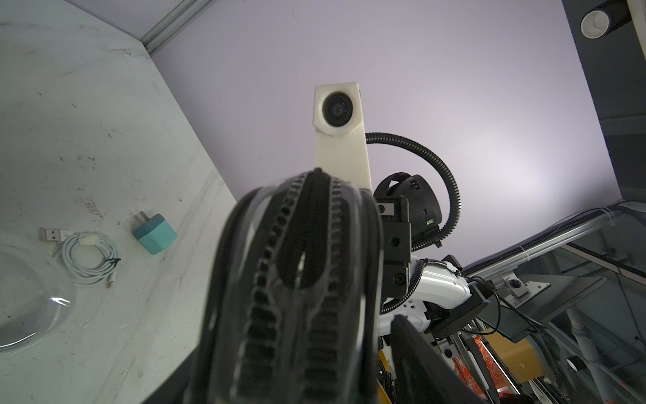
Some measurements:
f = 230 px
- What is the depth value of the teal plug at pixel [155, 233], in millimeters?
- 342 millimeters.
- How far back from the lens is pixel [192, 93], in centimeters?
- 66.5 centimeters.
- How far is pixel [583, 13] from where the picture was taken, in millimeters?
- 526 millimeters.
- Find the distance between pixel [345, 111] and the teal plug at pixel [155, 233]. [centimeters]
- 33.7 centimeters.
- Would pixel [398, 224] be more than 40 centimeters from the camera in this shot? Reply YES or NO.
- NO.
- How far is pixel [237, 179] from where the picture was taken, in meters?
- 0.709 meters.
